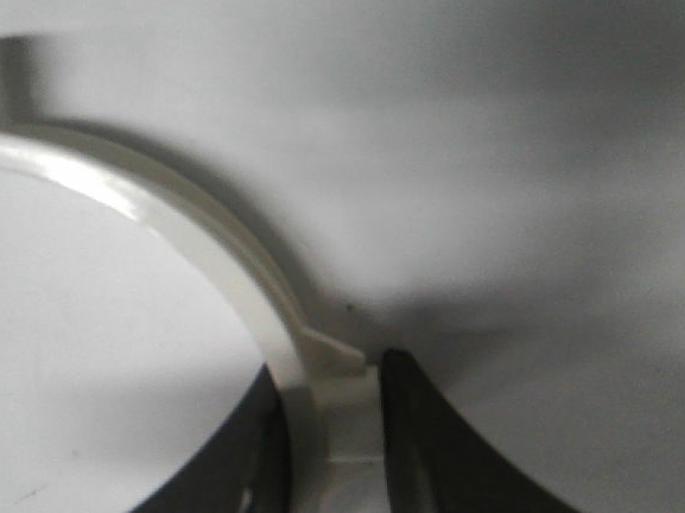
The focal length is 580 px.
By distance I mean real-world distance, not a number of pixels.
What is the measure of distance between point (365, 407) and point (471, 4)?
74mm

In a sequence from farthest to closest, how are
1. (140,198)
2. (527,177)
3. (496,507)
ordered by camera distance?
(527,177) > (140,198) > (496,507)

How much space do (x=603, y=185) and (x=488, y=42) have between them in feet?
0.117

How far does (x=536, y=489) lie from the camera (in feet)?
0.230

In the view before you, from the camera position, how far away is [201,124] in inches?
4.33

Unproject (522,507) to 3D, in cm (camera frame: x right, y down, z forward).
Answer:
(2.0, 2.8, 6.6)

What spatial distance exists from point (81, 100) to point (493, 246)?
84 millimetres

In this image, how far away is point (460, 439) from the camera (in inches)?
3.27

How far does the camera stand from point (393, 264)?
11.8cm

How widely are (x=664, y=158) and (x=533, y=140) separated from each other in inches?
1.00

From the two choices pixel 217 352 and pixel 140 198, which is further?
pixel 217 352

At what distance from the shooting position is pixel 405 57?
0.109m

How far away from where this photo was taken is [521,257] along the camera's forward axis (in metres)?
0.118

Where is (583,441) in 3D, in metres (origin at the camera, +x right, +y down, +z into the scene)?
(0.052, 0.040, 0.129)

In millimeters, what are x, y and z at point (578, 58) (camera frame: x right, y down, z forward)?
(44, -37, 109)

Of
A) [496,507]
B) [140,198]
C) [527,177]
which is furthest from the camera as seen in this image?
[527,177]

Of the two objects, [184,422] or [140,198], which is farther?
[184,422]

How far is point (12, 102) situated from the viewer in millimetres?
106

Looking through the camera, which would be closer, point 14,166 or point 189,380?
point 14,166

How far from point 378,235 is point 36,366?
0.252 ft

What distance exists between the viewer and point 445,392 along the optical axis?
0.411ft

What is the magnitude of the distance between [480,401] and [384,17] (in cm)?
8.0

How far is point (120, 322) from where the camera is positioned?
0.121 meters
